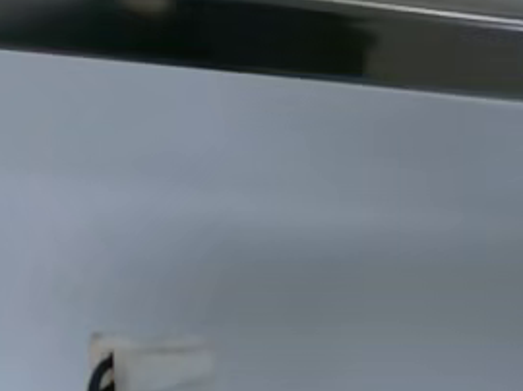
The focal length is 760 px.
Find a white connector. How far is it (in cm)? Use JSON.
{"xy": [138, 374], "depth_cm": 16.1}
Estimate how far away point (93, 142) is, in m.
0.138
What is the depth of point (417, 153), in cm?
14.4
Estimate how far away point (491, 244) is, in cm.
15.4
